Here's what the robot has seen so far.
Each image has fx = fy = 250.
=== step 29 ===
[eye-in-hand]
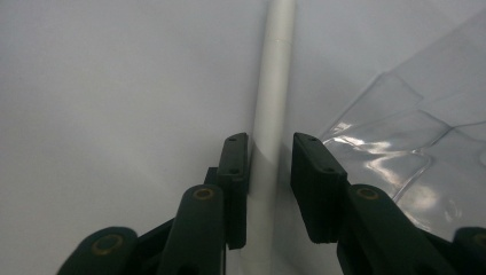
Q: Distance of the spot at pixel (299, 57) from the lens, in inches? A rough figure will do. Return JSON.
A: {"value_in": 5}
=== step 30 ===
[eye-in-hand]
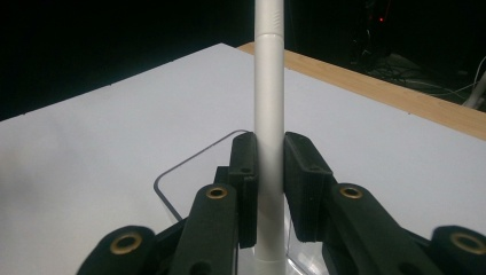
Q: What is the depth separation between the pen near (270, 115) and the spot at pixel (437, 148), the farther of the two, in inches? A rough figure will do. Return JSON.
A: {"value_in": 7}
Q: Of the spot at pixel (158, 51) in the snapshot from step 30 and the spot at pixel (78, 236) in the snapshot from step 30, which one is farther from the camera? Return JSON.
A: {"value": "spot at pixel (158, 51) in the snapshot from step 30"}
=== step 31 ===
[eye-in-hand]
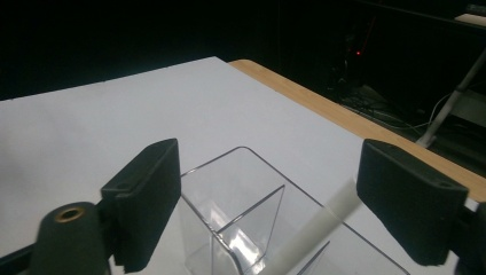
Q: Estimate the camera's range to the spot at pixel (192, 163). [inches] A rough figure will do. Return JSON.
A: {"value_in": 12}
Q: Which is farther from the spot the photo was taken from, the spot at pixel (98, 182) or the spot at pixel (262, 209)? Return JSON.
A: {"value": "spot at pixel (98, 182)"}
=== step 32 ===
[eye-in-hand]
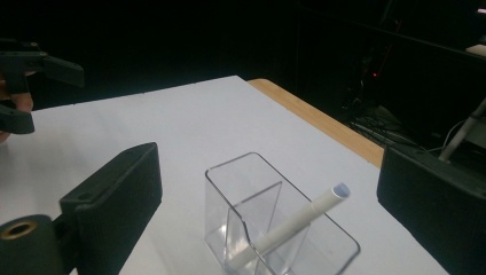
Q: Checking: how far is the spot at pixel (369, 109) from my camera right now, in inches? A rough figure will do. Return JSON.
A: {"value_in": 83}
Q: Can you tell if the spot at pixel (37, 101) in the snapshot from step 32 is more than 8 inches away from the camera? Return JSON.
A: {"value": true}
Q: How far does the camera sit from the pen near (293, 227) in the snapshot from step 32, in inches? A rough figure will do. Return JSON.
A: {"value_in": 8}
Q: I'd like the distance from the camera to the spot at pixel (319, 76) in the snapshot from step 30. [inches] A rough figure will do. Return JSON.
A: {"value_in": 18}
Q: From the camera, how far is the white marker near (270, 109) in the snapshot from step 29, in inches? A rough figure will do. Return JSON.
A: {"value_in": 4}
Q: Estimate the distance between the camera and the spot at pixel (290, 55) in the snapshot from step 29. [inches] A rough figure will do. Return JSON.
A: {"value_in": 4}
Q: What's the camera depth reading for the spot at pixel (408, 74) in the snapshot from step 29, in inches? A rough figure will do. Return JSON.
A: {"value_in": 5}
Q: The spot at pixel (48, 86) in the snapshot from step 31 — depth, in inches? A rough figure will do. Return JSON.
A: {"value_in": 18}
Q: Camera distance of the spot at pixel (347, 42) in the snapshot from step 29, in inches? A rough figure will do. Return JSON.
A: {"value_in": 5}
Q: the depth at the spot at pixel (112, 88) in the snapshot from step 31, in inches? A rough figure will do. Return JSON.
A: {"value_in": 17}
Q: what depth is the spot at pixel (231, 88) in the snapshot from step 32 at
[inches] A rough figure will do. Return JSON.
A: {"value_in": 24}
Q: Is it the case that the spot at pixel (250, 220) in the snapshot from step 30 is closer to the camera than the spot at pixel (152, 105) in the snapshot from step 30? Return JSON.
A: {"value": true}
